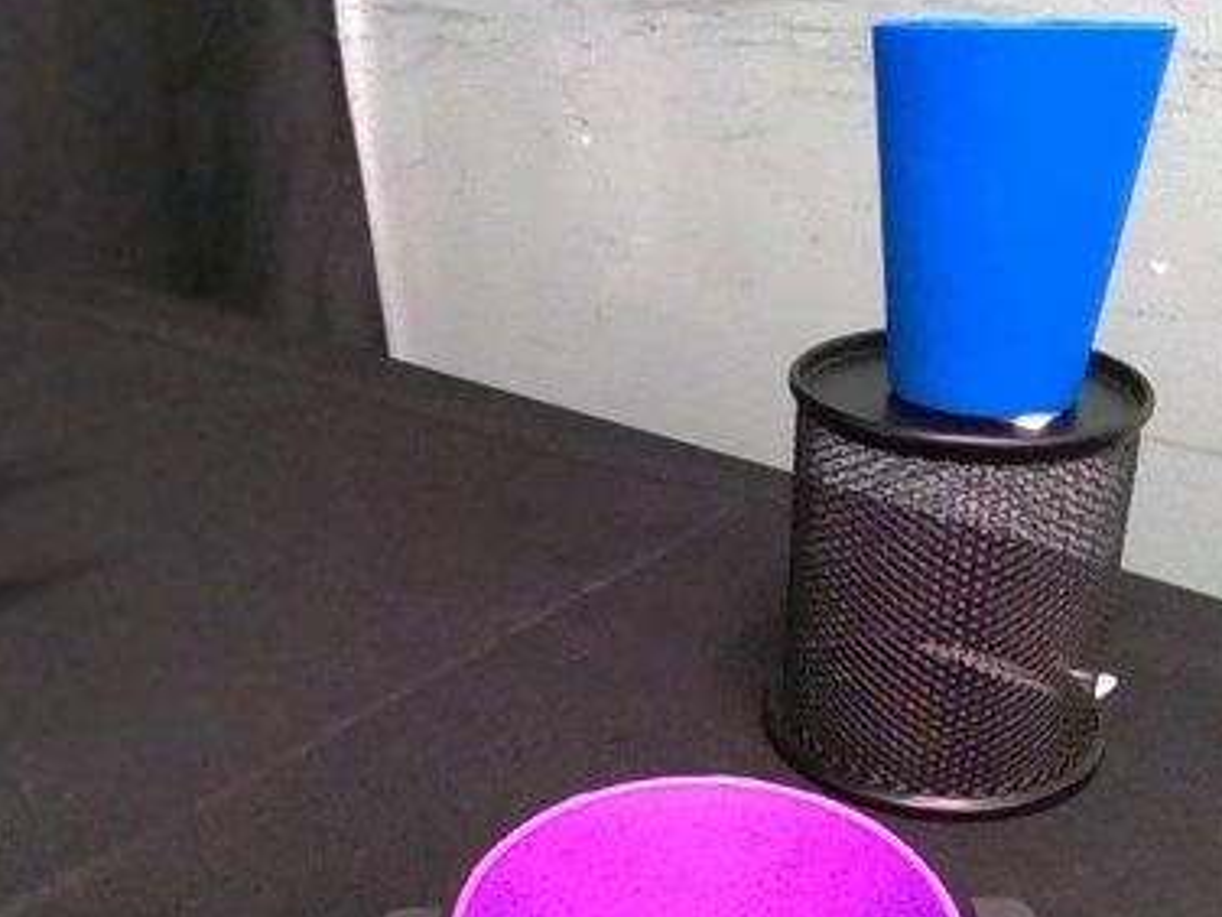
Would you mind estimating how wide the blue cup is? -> The true width of the blue cup is 50 millimeters.
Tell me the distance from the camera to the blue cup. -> From where the picture was taken, the blue cup is about 256 millimeters away.
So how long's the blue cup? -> The real-world length of the blue cup comes to approximately 83 millimeters.
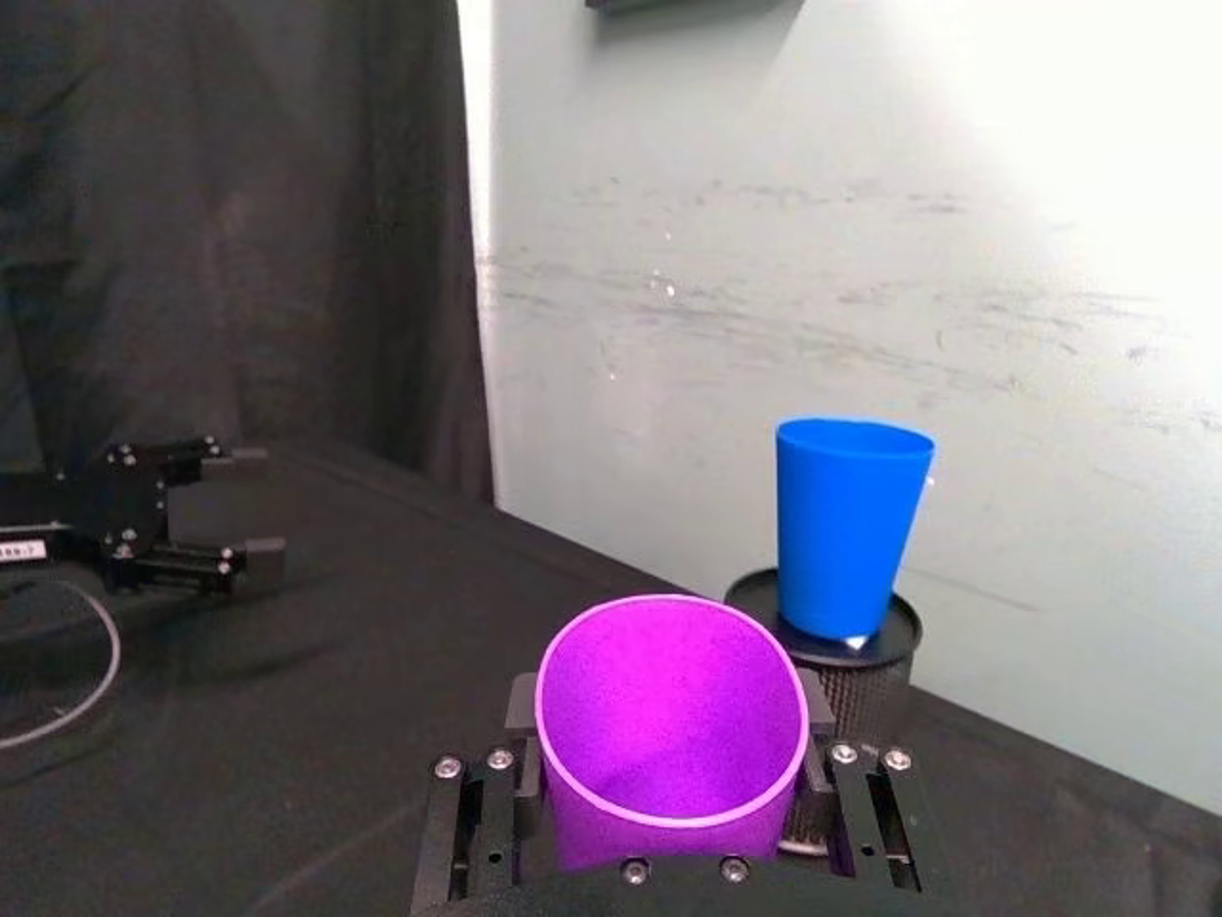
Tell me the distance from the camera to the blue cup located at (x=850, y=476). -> From where the picture was taken, the blue cup located at (x=850, y=476) is about 284 millimeters away.
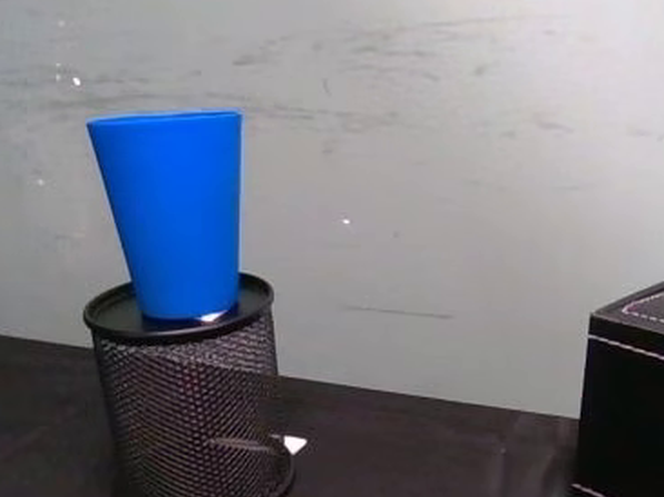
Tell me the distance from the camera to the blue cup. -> From where the picture was taken, the blue cup is about 275 millimeters away.
